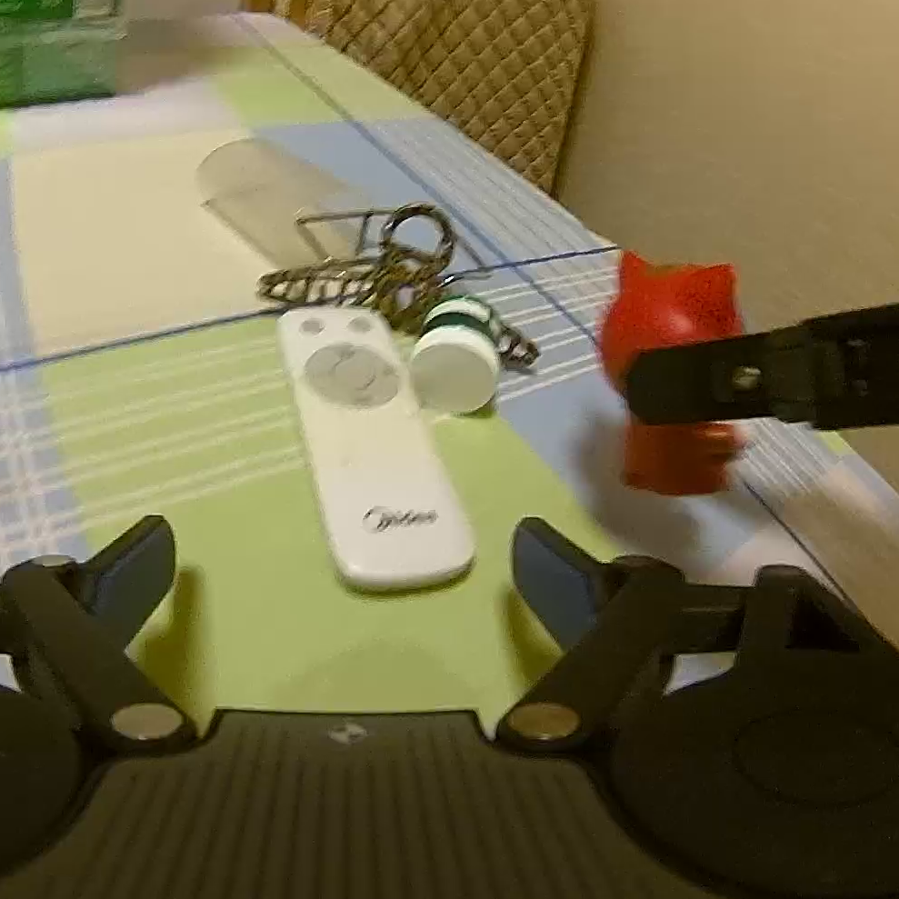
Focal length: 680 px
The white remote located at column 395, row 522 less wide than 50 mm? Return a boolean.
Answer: true
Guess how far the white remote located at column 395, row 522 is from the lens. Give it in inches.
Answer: 7.2 in
